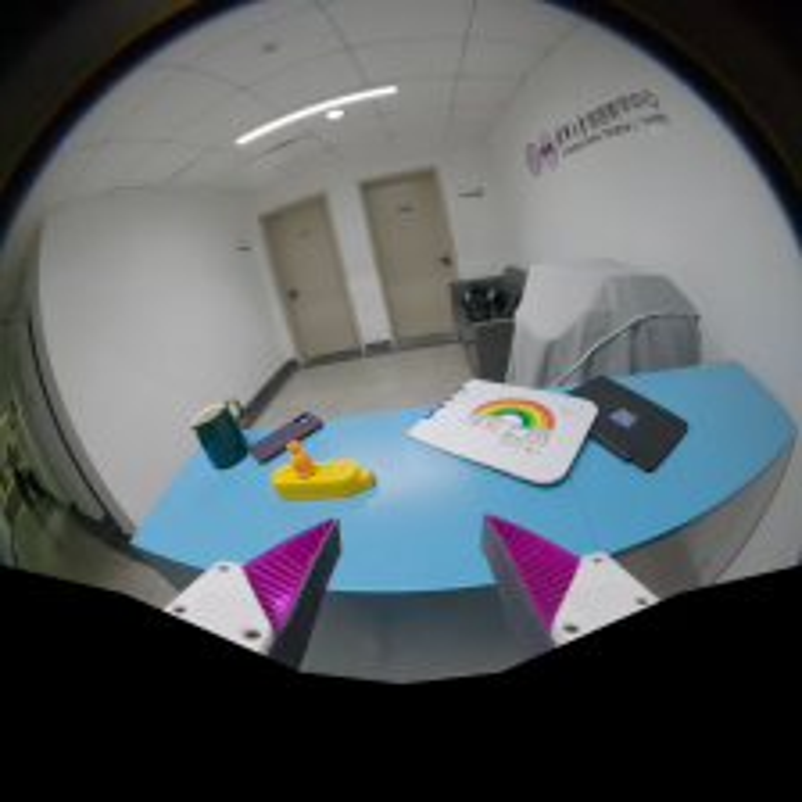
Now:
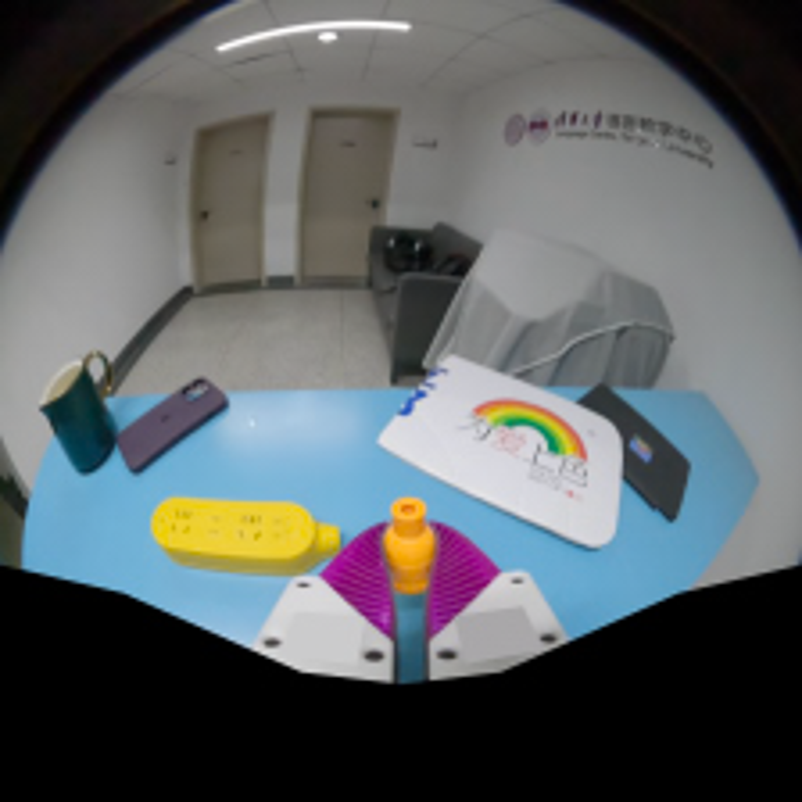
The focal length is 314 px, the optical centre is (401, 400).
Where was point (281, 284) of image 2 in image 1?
[379, 350]
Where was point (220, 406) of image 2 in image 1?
[318, 426]
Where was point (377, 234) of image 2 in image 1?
[455, 289]
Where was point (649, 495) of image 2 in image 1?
[622, 452]
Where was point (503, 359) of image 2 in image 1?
[538, 378]
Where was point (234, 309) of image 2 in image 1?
[339, 377]
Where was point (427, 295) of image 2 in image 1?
[498, 337]
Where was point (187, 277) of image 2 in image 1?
[290, 352]
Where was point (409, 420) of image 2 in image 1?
[431, 421]
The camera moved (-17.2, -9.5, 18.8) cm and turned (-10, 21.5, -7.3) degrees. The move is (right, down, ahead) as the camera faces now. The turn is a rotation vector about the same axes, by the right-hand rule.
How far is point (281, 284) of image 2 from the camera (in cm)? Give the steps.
Same point in image 1: (379, 350)
Lens distortion: too large to triangulate
Depth ≈ 311.5 cm
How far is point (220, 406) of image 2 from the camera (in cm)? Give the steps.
Same point in image 1: (318, 426)
Lens distortion: too large to triangulate
Depth ≈ 34.1 cm
